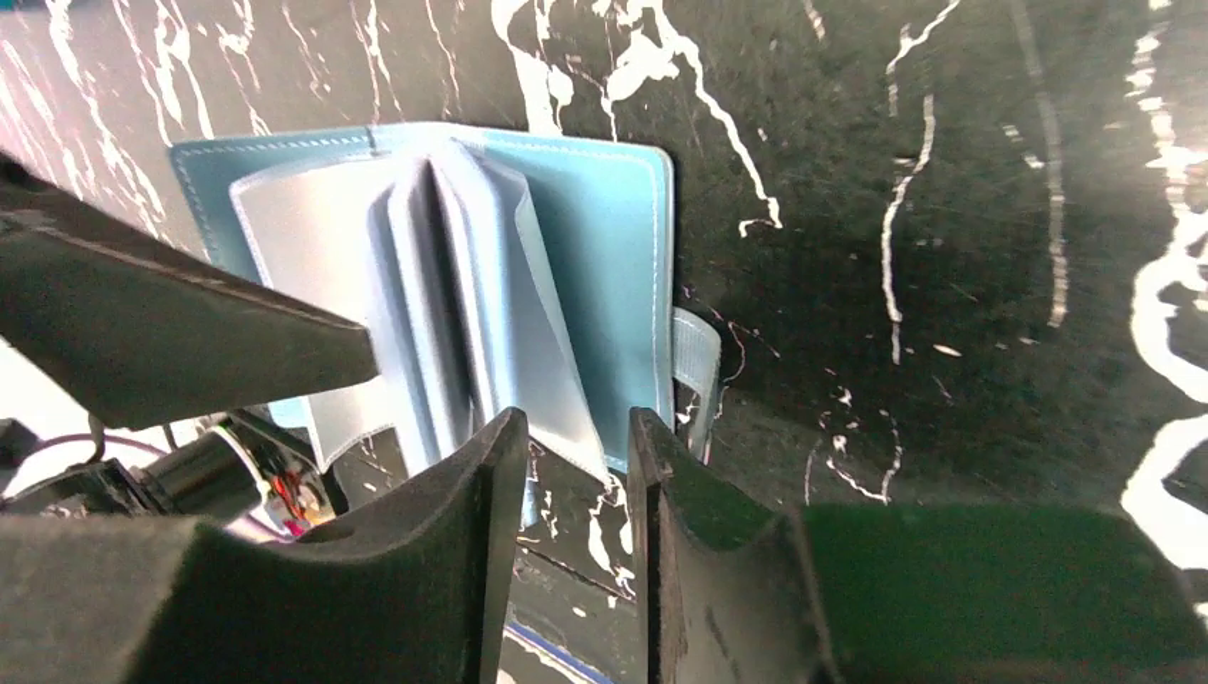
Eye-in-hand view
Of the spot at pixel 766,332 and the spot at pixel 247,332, the spot at pixel 766,332 is lower.
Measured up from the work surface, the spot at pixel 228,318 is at 7.7 cm.
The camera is 12.8 cm above the work surface.
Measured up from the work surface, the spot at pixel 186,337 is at 8.4 cm.
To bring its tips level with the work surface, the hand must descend 3.7 cm.
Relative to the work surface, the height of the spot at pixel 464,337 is 3.3 cm.
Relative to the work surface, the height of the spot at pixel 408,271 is 4.3 cm.
